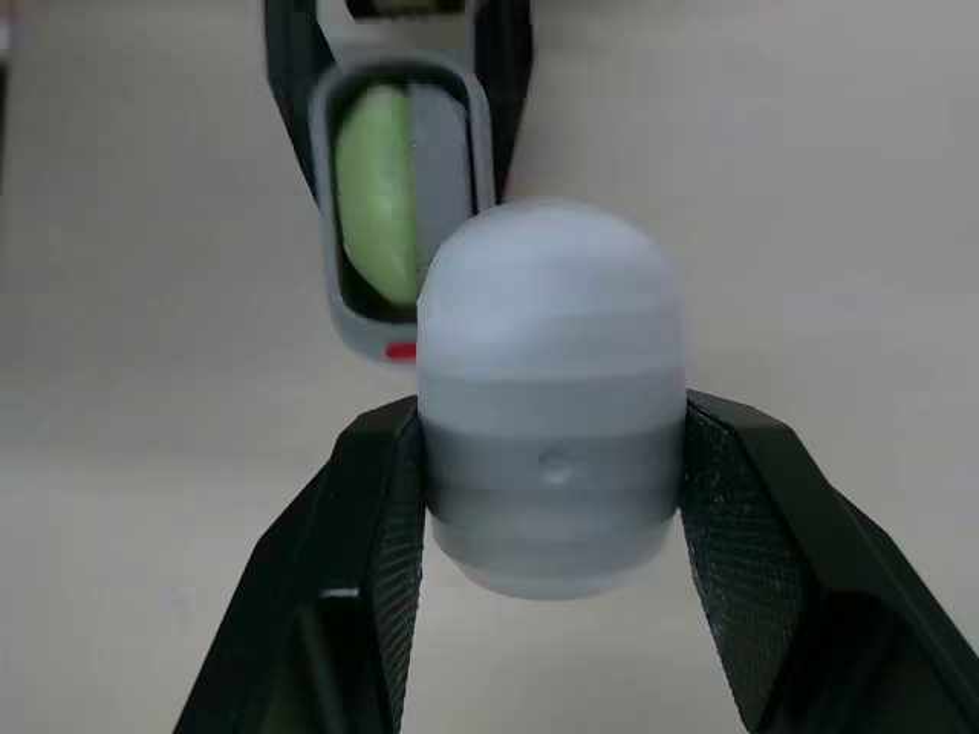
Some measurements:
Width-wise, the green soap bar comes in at 0.7 in.
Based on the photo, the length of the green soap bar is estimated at 1.7 in.
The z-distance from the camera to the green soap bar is 4.9 in.
